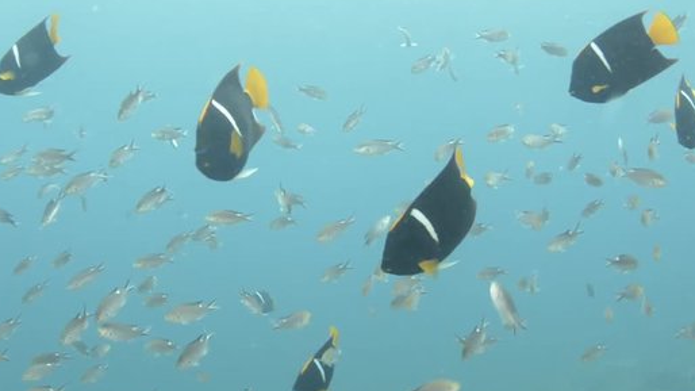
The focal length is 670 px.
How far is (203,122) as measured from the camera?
3021 millimetres

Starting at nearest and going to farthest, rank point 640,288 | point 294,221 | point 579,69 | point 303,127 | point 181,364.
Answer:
point 579,69 < point 181,364 < point 640,288 < point 294,221 < point 303,127

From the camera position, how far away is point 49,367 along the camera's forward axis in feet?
30.1

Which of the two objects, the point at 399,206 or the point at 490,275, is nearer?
the point at 399,206

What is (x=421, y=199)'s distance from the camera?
2517 mm

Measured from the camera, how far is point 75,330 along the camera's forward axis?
848 cm

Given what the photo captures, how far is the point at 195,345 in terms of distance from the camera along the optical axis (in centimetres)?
799

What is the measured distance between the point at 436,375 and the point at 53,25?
37.6 metres

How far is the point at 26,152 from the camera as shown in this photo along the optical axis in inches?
506

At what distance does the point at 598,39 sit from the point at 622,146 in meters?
7.78

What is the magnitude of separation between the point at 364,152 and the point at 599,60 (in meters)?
7.64

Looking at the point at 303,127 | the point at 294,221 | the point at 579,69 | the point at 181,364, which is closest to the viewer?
the point at 579,69

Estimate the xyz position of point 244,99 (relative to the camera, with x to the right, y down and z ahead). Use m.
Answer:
(-0.47, -0.44, 3.04)

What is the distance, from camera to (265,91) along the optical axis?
9.94 ft

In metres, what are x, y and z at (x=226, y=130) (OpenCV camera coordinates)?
(-0.55, -0.29, 3.01)

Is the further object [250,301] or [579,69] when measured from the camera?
[250,301]

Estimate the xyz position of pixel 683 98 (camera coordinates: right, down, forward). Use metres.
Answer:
(1.97, -0.57, 4.00)

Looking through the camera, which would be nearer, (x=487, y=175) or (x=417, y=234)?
(x=417, y=234)

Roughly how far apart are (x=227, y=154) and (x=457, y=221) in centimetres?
112

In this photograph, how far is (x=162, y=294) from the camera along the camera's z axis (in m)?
10.8

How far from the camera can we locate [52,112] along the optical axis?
1210cm

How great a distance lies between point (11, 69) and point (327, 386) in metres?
2.78

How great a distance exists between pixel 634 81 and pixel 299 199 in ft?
25.7
